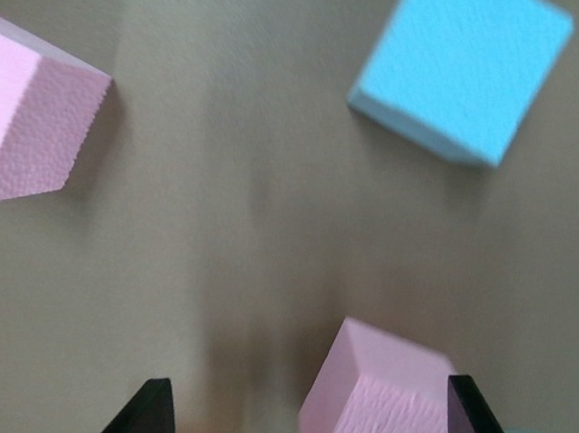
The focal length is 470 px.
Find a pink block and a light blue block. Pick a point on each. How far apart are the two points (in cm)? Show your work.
Pink block: at (28, 98), depth: about 16.6 cm
Light blue block: at (467, 48), depth: about 16.7 cm
Offset in the image plane: about 16.0 cm
Depth offset = 16.7 - 16.6 = 0.1 cm
Total distance = sqrt(offset in the image plane^2 + depth offset^2) = sqrt(16.0^2 + 0.1^2) = 16.0 cm
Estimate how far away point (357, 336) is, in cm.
22.6
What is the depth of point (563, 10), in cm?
22.5
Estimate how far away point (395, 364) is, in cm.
21.0
